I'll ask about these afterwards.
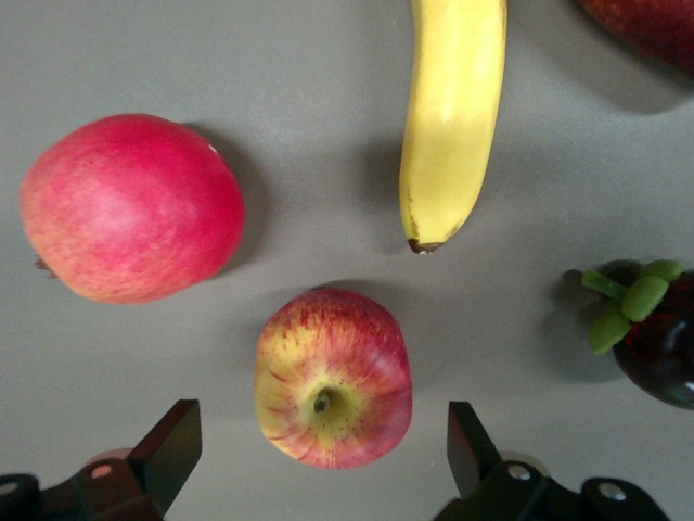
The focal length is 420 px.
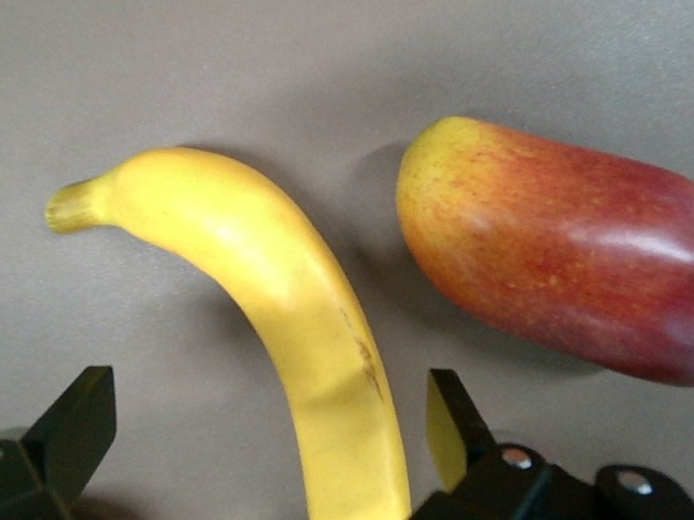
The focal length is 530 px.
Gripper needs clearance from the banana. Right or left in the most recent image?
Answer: right
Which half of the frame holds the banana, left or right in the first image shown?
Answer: right
